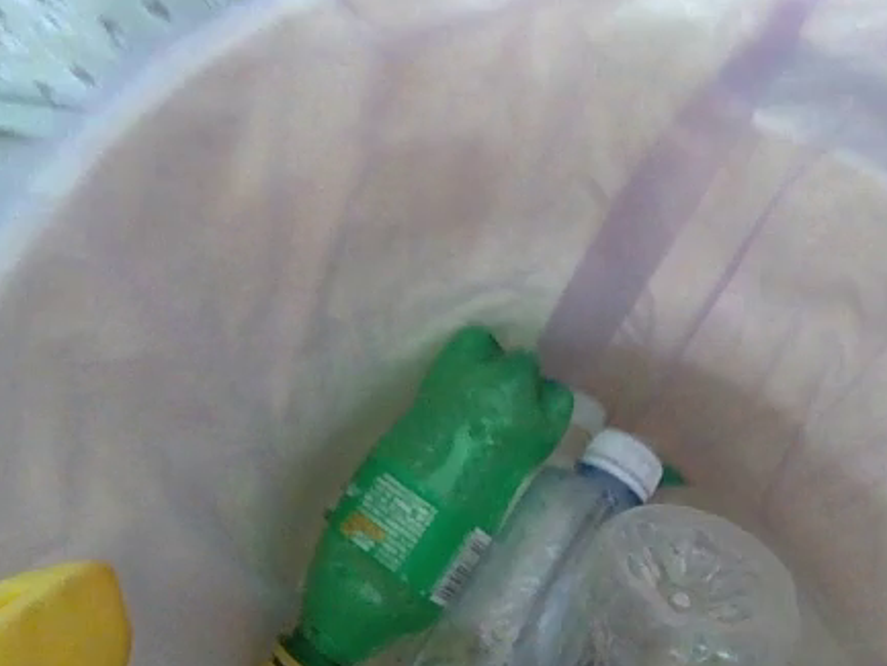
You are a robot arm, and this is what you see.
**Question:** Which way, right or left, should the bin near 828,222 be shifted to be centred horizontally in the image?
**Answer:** left

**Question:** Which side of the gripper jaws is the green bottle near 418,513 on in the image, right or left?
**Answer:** left

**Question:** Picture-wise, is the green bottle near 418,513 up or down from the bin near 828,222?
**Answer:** down

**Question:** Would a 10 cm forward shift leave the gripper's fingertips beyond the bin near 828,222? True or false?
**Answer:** false

